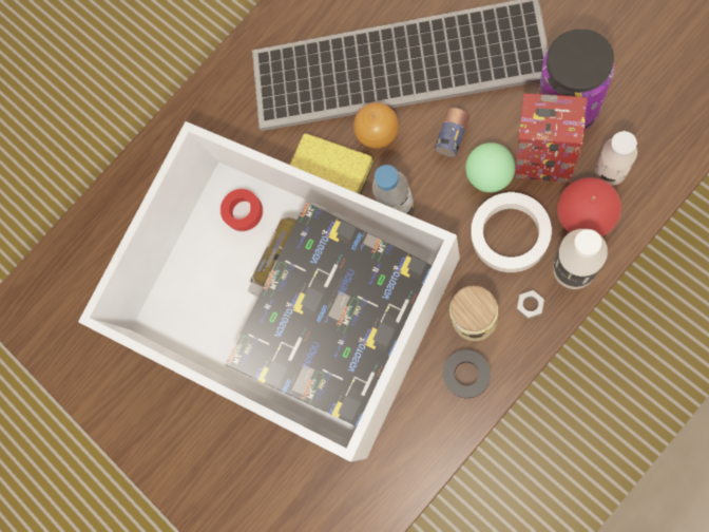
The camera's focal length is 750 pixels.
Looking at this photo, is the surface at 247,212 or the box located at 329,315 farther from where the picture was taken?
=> The surface at 247,212.
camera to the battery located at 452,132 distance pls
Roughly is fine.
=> ~104 centimetres.
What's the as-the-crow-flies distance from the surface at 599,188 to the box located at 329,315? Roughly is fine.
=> ~38 centimetres.
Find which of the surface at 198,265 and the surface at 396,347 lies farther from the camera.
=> The surface at 198,265.
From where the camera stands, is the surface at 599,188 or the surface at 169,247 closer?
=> The surface at 599,188.
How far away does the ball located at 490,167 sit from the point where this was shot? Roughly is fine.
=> ~99 centimetres.
